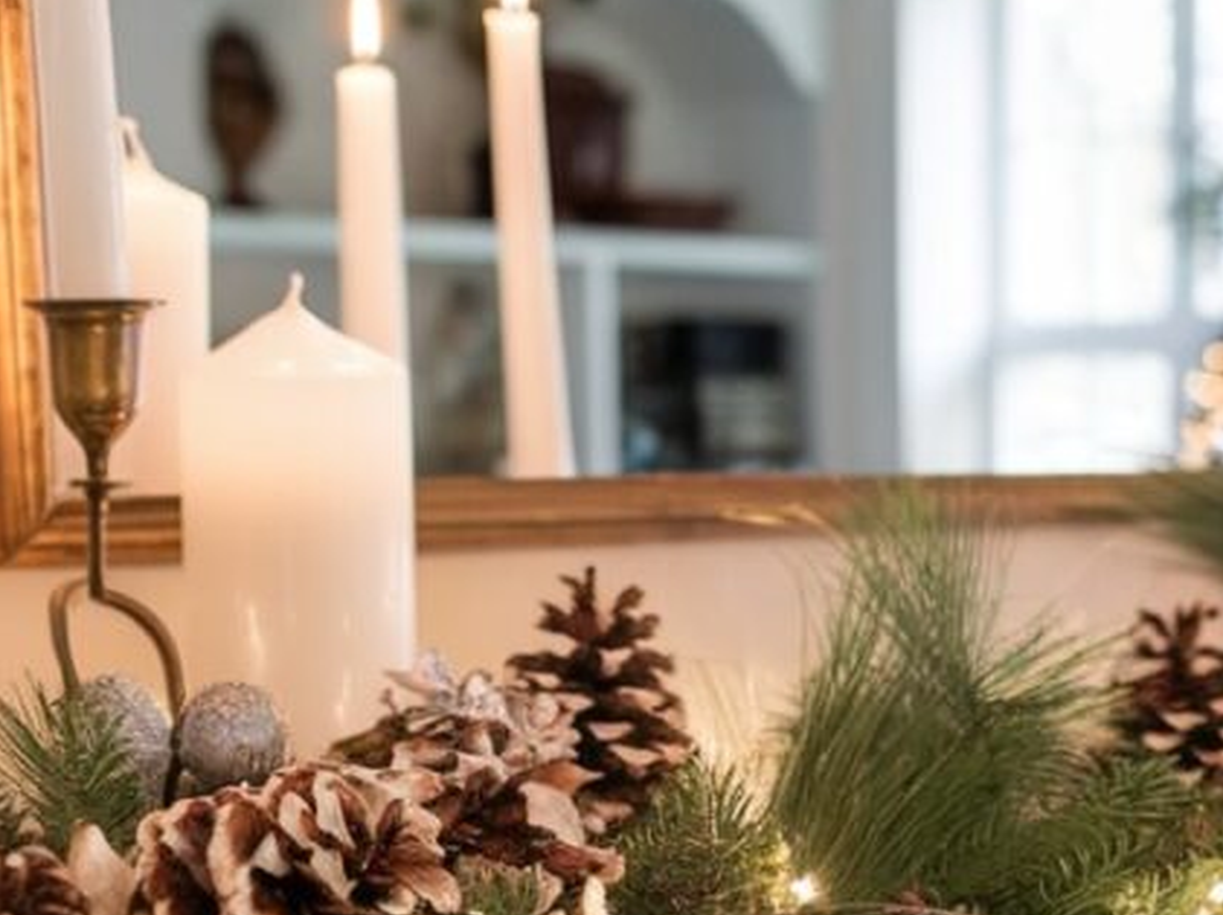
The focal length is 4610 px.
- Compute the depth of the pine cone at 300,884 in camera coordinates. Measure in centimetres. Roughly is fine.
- 121 centimetres
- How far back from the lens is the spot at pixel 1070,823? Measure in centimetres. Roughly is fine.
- 150 centimetres
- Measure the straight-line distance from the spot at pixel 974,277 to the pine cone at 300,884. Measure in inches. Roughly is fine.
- 27 inches
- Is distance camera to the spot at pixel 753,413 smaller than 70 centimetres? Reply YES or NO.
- NO
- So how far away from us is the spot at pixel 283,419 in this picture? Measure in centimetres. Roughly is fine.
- 136 centimetres
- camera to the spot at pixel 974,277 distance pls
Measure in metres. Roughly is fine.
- 1.84 metres
